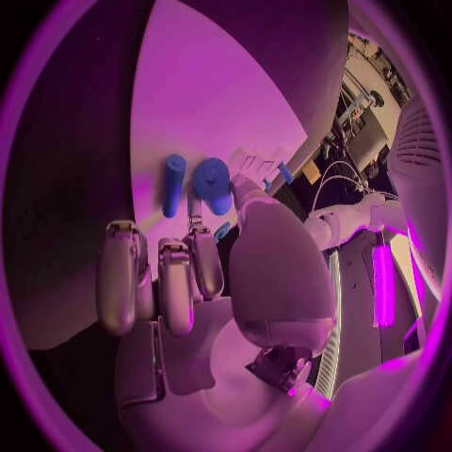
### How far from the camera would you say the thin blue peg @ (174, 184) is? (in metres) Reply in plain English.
The thin blue peg @ (174, 184) is at a depth of 0.082 m.

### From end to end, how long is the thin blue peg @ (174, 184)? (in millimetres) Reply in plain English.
In real life, the thin blue peg @ (174, 184) is about 47 mm long.

